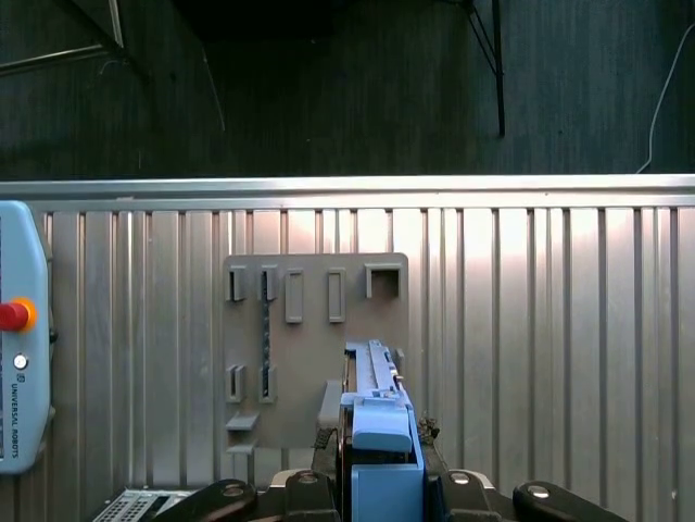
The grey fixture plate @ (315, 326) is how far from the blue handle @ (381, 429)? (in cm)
35cm.
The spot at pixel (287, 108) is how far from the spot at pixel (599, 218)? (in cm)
102cm.
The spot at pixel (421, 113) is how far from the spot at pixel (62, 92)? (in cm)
110cm.
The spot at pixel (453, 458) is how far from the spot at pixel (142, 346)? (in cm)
38cm.
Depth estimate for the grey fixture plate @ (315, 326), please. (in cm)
48cm.
